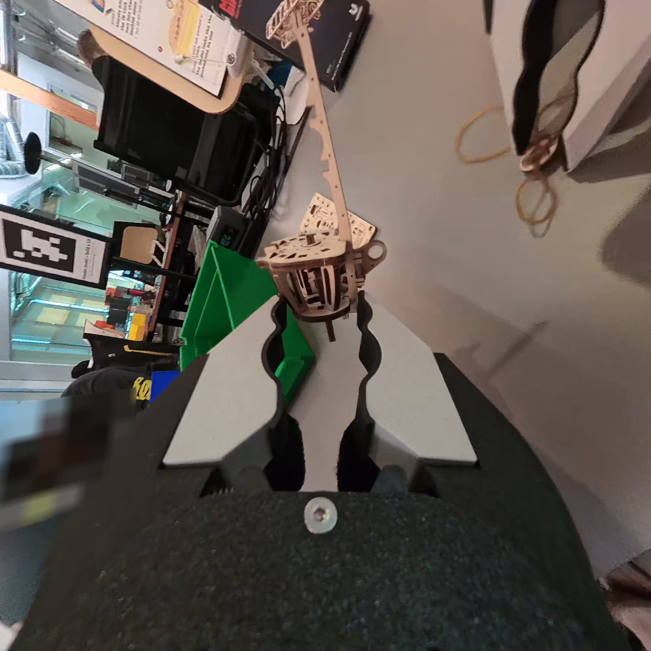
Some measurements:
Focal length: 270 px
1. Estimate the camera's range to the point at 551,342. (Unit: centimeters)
15.1 centimeters
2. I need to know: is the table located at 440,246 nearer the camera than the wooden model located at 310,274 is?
nope
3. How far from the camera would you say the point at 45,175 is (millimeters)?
4708 millimeters
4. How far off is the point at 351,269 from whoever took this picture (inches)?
4.9 inches
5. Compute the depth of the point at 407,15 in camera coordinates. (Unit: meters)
0.297 meters
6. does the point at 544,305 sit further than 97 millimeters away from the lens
yep
